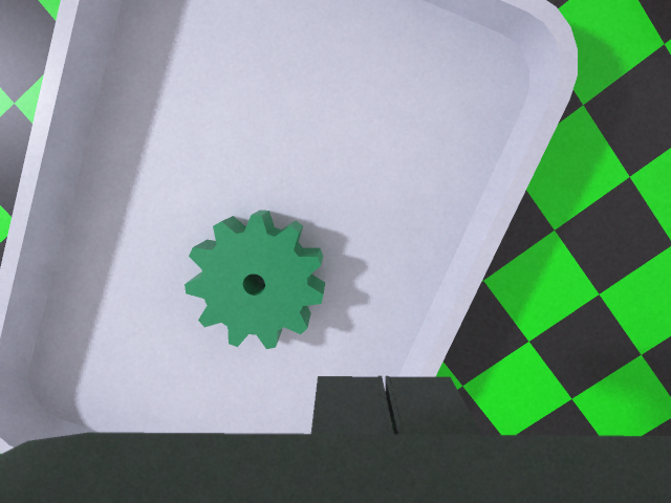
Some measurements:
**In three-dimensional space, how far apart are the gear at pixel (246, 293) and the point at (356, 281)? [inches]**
Around 1.8 inches, point to point.

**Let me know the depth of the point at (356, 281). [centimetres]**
17.6 centimetres or so.

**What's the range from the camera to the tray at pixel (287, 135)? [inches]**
Estimated at 6.5 inches.

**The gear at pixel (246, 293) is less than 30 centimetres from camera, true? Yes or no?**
yes

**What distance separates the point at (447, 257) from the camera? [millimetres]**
The camera is 173 millimetres from the point at (447, 257).

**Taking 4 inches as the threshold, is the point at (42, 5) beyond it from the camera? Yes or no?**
yes

